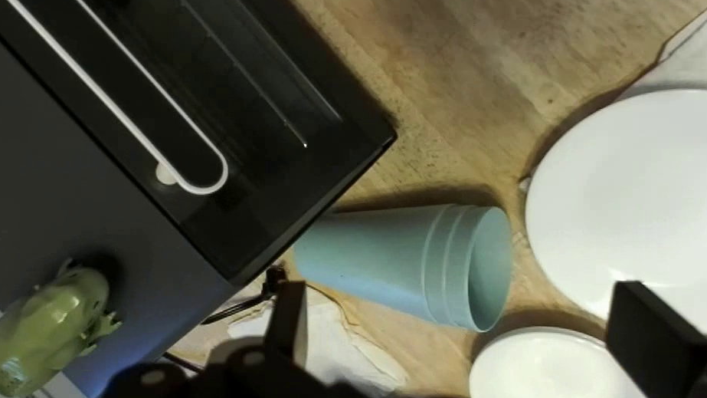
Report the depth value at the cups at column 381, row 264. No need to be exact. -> 40 centimeters
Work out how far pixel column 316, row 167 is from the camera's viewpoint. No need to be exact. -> 35 centimeters
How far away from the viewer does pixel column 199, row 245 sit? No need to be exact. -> 28 centimeters
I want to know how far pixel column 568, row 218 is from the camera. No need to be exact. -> 40 centimeters
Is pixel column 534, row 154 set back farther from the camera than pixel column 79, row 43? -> Yes
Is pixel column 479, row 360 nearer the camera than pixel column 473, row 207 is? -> No
